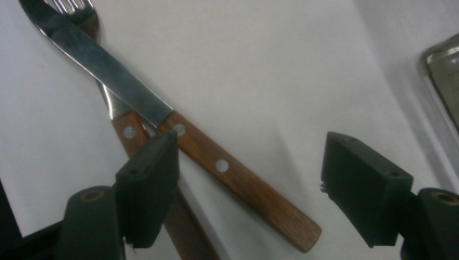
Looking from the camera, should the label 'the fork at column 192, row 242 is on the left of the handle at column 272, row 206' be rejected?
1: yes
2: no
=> 2
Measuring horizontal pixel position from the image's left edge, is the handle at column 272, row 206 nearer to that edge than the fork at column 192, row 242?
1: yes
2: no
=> 2
